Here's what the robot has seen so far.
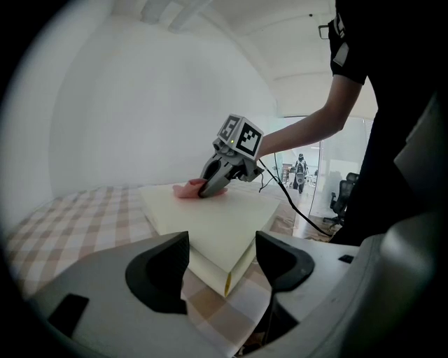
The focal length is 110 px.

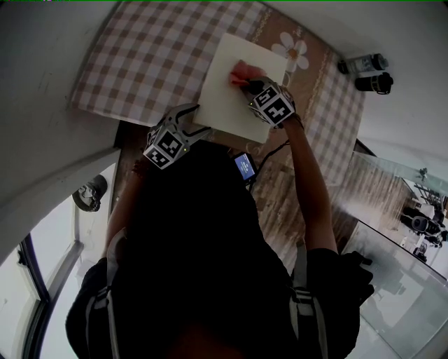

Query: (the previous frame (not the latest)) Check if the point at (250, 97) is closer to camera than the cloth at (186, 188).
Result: no
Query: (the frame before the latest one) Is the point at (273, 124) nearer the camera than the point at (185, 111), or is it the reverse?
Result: In the depth comparison of the point at (273, 124) and the point at (185, 111), the closer one is the point at (185, 111).
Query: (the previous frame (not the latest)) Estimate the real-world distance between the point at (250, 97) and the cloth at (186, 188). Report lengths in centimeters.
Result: The real-world distance between the point at (250, 97) and the cloth at (186, 188) is approximately 128.4 centimeters.
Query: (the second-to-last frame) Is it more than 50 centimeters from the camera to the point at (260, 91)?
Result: yes
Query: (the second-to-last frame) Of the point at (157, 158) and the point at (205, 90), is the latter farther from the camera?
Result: yes
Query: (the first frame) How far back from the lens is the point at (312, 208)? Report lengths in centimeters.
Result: From the lens, the point at (312, 208) is about 206.6 centimeters away.
